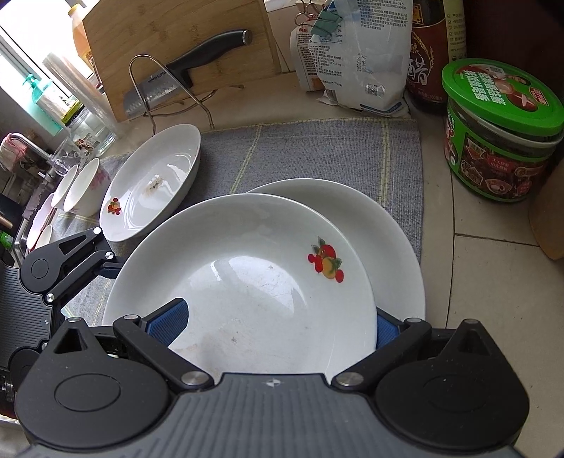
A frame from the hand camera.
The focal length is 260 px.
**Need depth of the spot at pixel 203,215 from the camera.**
About 16.7cm

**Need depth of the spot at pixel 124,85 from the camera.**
About 33.2cm

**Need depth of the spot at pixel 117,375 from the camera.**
About 5.1cm

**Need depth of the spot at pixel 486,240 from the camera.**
About 14.3cm

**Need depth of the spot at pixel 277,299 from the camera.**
About 15.2cm

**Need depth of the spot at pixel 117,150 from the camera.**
About 47.7cm

